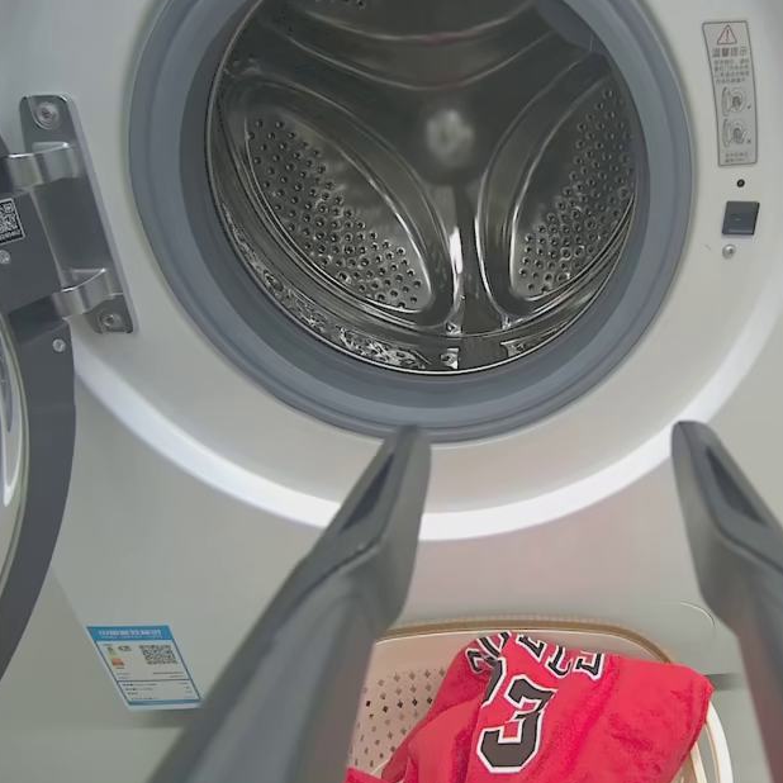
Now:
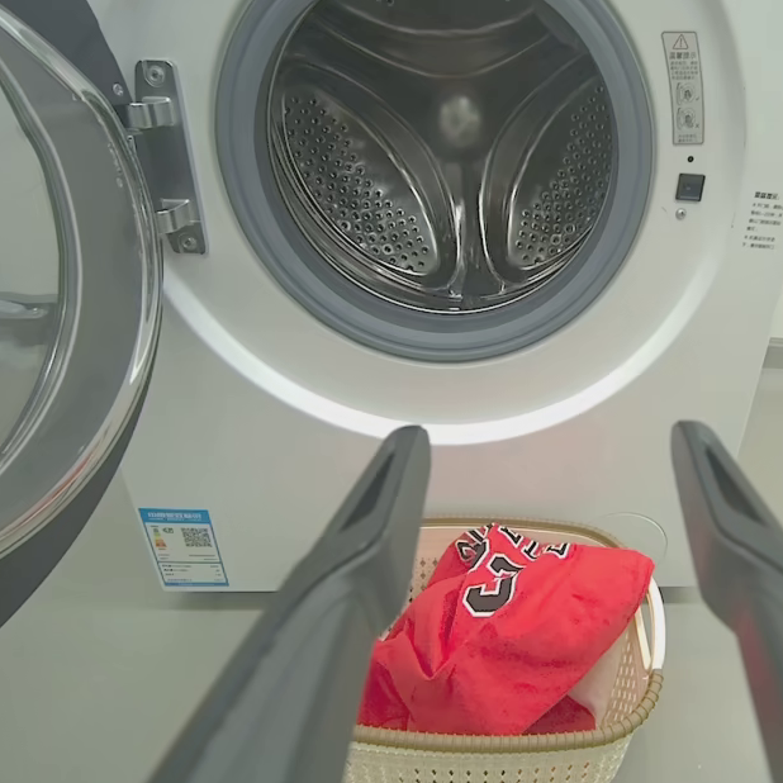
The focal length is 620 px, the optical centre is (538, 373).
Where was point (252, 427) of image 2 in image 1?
[211, 532]
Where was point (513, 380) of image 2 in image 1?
[527, 459]
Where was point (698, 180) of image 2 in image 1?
[750, 209]
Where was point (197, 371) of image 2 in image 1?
[134, 468]
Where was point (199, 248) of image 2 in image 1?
[125, 326]
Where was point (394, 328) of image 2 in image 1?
[377, 406]
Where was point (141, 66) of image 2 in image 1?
[26, 104]
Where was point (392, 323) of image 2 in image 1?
[374, 400]
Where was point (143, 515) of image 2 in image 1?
[94, 633]
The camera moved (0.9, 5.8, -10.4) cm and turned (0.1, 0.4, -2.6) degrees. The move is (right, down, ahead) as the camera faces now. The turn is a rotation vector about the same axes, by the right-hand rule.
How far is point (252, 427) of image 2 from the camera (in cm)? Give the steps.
Match in image 1: (211, 532)
Lens distortion: small
Without the rotation = (211, 532) rotated by (-0.1, -0.4, 2.6) degrees = (198, 519)
Disparity in y = 519 - 427 = 92 px
Pixels from centre = 519 - 373 = 146 px
Depth = (focal length * move down - pixels from centre * move ahead) / disparity = (620 * 5.8 - 146 * (-10.4)) / 92 = (3596 - (-1518.4)) / 92 = 5114.4 / 92 = 55.6 cm
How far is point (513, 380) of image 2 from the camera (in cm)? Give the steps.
Match in image 1: (527, 459)
Lens distortion: small
Without the rotation = (527, 459) rotated by (-0.1, -0.4, 2.6) degrees = (519, 459)
Disparity in y = 459 - 380 = 79 px
Pixels from centre = 459 - 373 = 86 px
Depth = (focal length * move down - pixels from centre * move ahead) / disparity = (620 * 5.8 - 86 * (-10.4)) / 79 = (3596 - (-894.4)) / 79 = 4490.4 / 79 = 56.8 cm
